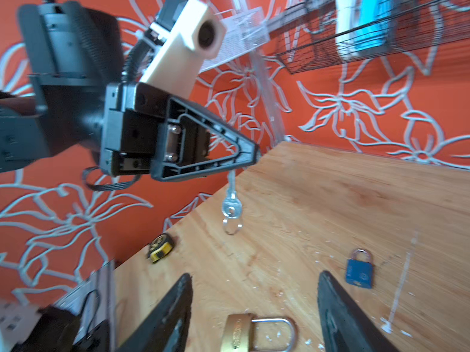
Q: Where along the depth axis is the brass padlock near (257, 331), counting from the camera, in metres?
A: 0.319m
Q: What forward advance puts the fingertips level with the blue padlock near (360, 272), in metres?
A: 0.153m
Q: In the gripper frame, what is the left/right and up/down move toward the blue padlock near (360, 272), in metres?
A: 0.170m to the right; 0.199m down
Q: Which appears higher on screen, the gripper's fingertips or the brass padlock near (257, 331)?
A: the gripper's fingertips
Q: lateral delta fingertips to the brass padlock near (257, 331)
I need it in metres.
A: 0.004m to the right
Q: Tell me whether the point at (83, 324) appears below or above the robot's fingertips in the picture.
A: below
